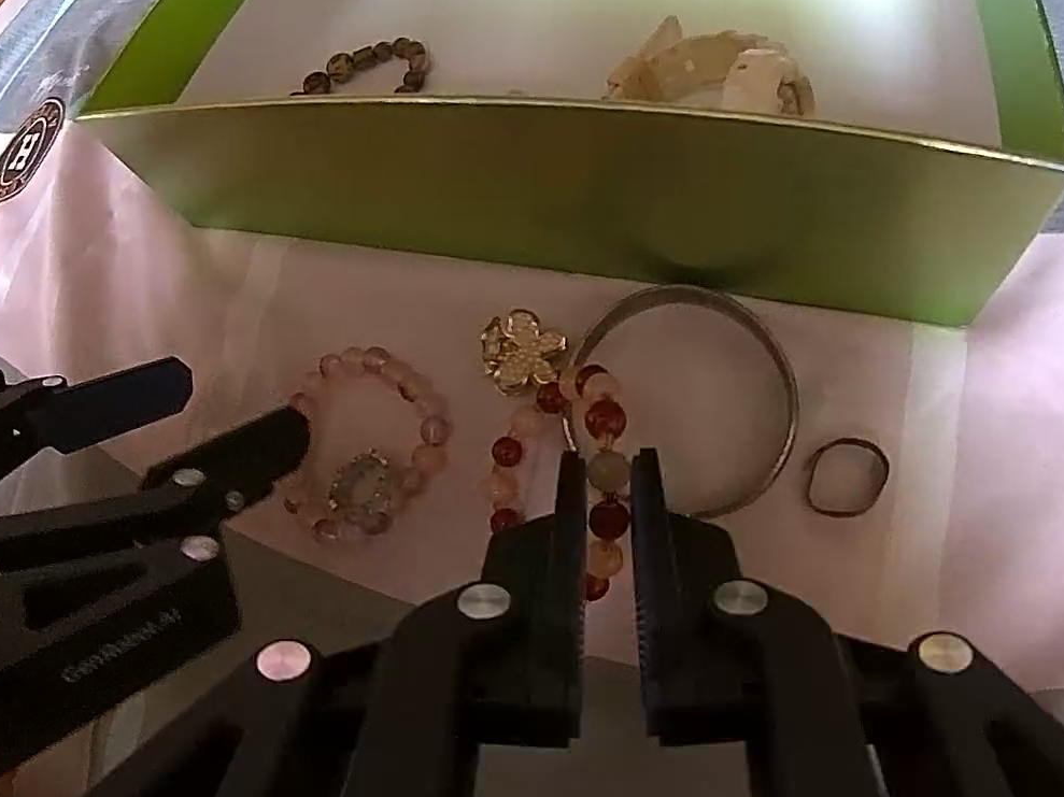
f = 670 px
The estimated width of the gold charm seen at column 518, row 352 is 0.023 m.
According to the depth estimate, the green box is 0.132 m from the camera.
